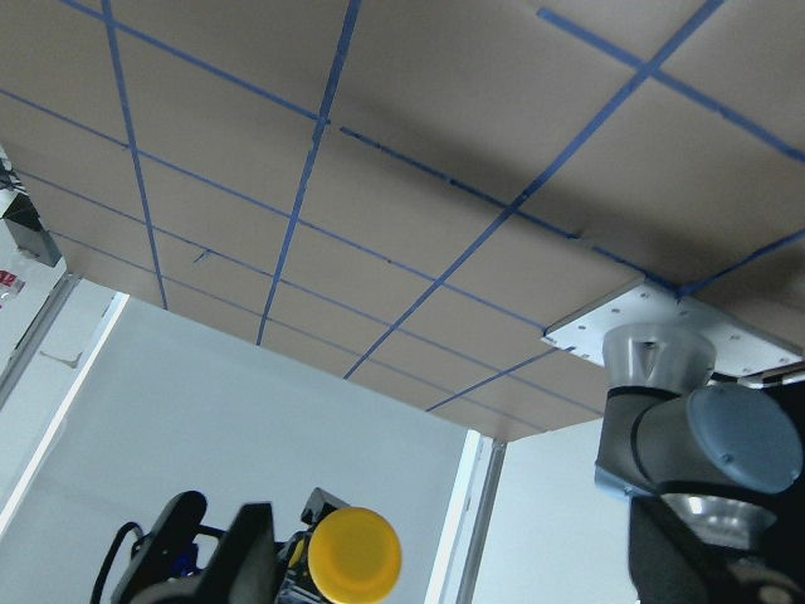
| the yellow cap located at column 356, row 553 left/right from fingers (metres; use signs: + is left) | 0.035 |
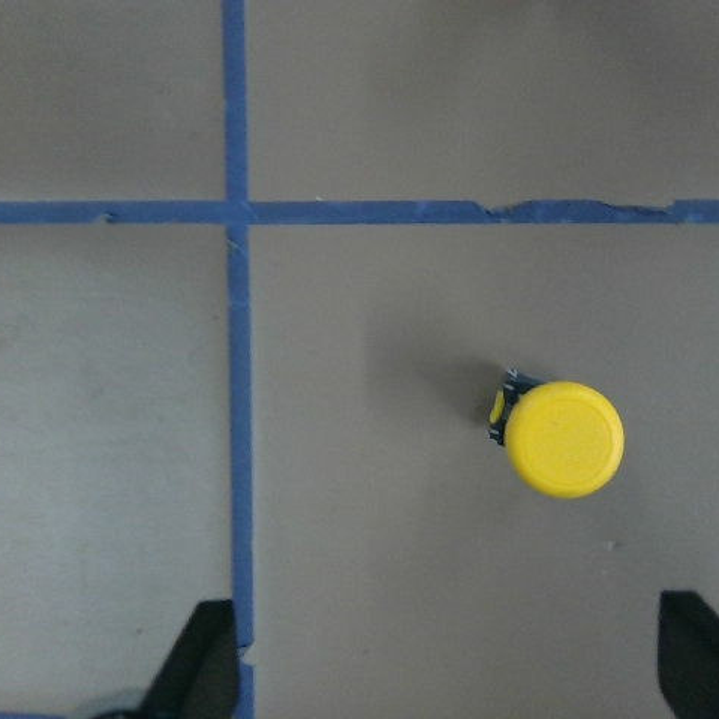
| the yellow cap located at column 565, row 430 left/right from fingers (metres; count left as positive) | -0.045 |
